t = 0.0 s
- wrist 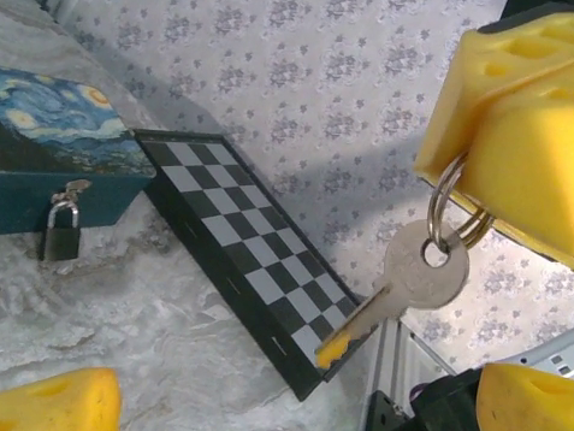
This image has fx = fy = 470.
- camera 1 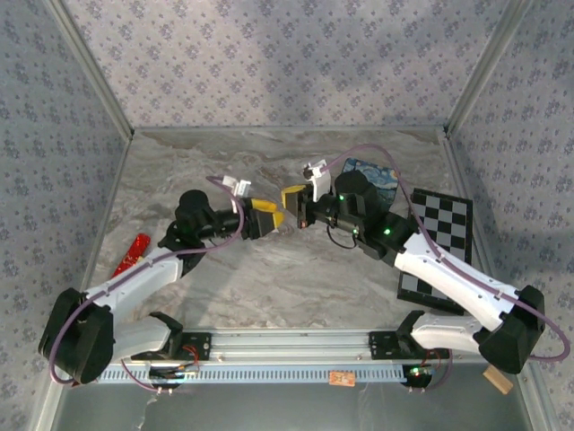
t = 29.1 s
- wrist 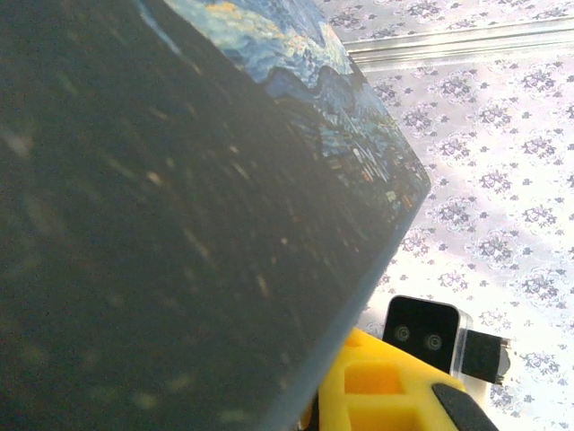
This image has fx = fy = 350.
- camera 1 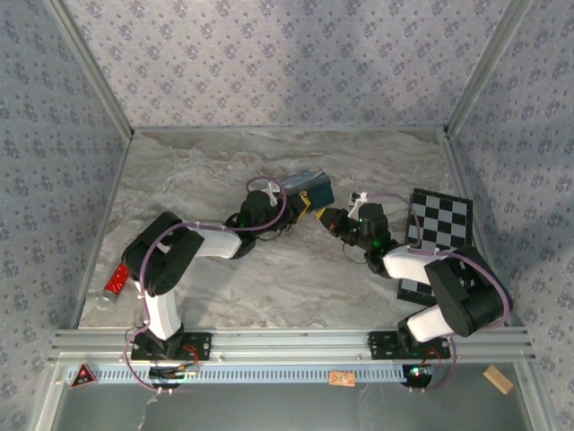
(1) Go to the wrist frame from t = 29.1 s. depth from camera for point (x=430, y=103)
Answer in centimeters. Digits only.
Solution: 62.5
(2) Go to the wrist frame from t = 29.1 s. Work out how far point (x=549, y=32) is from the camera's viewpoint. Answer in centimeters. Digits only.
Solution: 55.7
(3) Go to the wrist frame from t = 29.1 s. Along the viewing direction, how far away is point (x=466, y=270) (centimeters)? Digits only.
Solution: 56.6
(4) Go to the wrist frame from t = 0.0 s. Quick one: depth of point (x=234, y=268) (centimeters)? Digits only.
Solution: 50.5
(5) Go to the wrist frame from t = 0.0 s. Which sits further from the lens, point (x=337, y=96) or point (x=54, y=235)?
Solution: point (x=337, y=96)
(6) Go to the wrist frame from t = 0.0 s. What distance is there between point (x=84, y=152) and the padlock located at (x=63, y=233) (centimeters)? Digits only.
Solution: 7.0
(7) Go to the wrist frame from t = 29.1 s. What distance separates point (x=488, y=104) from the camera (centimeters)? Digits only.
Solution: 59.3
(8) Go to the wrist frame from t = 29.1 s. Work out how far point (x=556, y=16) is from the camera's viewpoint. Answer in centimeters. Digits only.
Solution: 52.9
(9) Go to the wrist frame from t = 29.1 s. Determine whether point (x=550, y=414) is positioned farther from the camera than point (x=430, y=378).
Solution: yes
